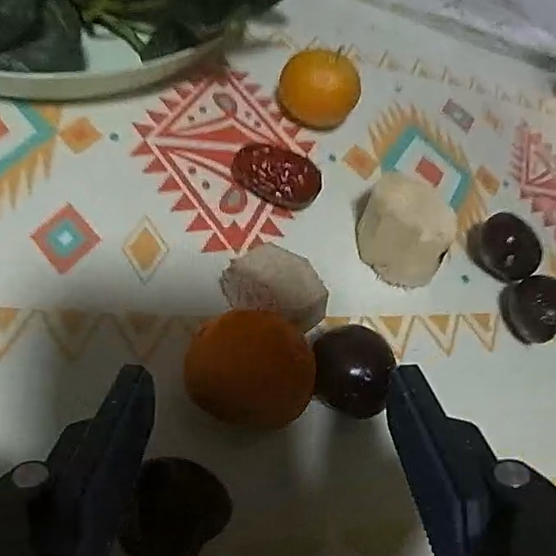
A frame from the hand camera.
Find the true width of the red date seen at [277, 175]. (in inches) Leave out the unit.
0.8
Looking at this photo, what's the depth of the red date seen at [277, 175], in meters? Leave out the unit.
0.172
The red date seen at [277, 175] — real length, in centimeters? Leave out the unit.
3.2
